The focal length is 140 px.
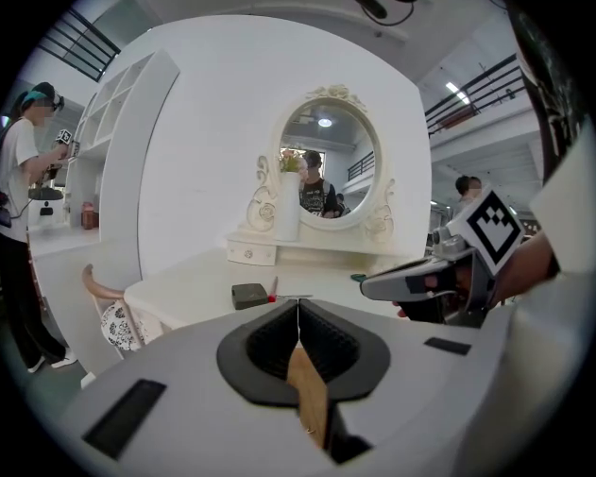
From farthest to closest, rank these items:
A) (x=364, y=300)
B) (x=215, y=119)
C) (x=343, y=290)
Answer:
1. (x=215, y=119)
2. (x=343, y=290)
3. (x=364, y=300)

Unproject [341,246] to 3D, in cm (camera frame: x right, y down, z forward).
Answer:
(17.0, 3.0, 54.6)

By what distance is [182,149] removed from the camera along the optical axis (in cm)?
52.2

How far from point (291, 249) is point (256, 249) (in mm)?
168

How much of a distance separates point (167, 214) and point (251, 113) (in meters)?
0.64

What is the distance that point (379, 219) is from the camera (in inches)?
23.67

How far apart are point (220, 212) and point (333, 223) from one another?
48.8cm

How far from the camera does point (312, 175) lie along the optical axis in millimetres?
583

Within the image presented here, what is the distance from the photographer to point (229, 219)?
1.870ft

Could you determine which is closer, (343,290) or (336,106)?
(343,290)

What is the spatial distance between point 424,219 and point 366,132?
56.5cm

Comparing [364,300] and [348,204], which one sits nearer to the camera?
[364,300]

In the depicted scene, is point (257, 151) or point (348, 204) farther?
point (348, 204)

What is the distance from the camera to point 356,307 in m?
0.29

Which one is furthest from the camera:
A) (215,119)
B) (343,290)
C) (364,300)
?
(215,119)

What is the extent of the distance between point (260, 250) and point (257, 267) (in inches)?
2.25

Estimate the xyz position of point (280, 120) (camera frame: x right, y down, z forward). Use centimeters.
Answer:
(-7.3, -50.7, 50.1)

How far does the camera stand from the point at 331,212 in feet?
1.98

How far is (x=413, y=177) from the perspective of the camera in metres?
0.59

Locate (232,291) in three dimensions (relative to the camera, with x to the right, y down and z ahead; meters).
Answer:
(-0.128, 0.105, 0.259)

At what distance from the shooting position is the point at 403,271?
0.432ft

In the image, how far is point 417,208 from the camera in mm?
622

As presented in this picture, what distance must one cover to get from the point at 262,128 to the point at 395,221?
746 millimetres
